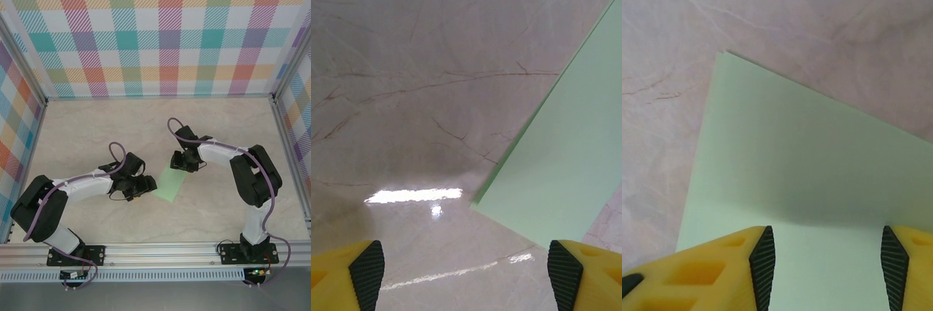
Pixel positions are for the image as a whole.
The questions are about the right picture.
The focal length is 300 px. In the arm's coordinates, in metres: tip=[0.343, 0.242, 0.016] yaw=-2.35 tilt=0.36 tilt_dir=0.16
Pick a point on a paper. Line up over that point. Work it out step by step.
Paper: at (834, 164)
Where the gripper would land: (833, 230)
Offset right in the image ≈ 0.000 m
Offset up in the image ≈ 0.023 m
Image right, in the arm's axes = (cos(yaw), sin(yaw)) = (cos(-2.35), sin(-2.35)) = (-0.703, -0.711)
Image up, in the arm's axes = (-sin(yaw), cos(yaw)) = (0.711, -0.703)
Move = offset right · image right + offset up · image up = 0.000 · (-0.703, -0.711) + 0.023 · (0.711, -0.703) = (0.016, -0.016) m
New position = tip + move = (0.343, 0.242) + (0.016, -0.016) = (0.359, 0.226) m
Length of the move = √(0.016² + (-0.016)²) = 0.023 m
Lined up before moving (within 0.02 m)? 0.023 ≥ 0.02, so no
